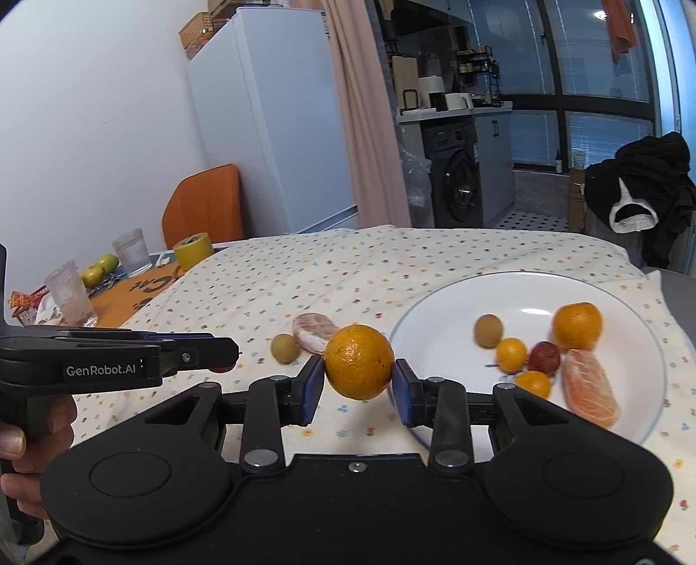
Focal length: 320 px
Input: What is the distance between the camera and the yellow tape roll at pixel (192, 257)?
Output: 57 cm.
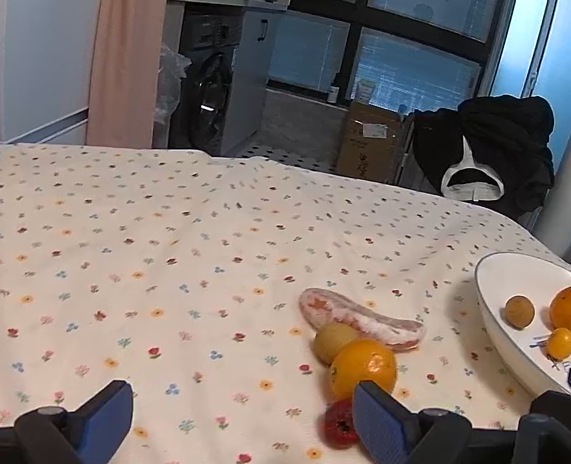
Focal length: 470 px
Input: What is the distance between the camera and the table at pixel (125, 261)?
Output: 32 cm.
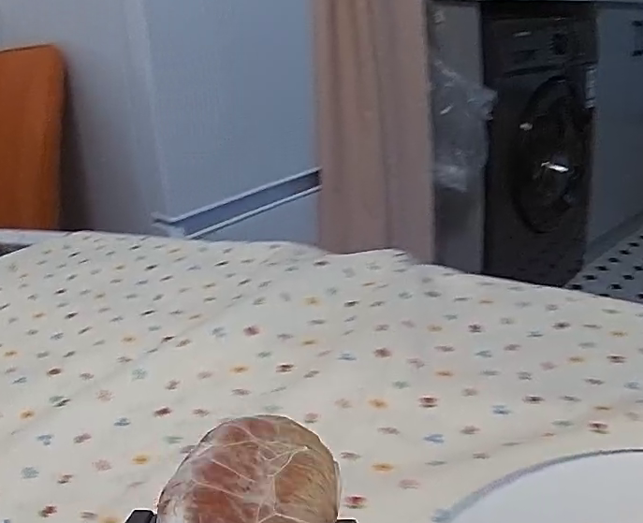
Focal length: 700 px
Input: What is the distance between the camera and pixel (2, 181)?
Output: 110 cm.
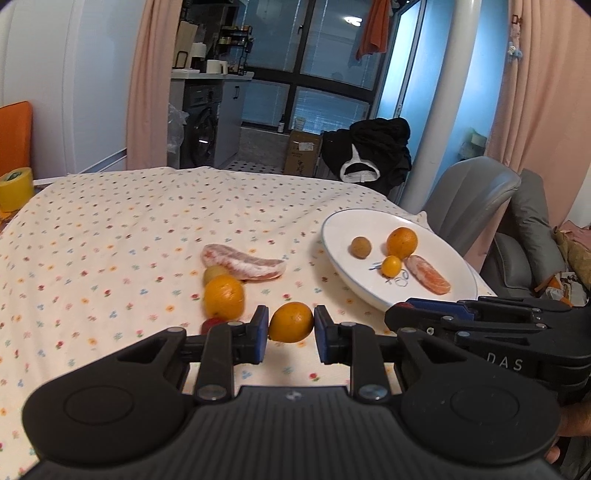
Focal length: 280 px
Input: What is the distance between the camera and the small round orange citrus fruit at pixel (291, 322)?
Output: 14 cm.
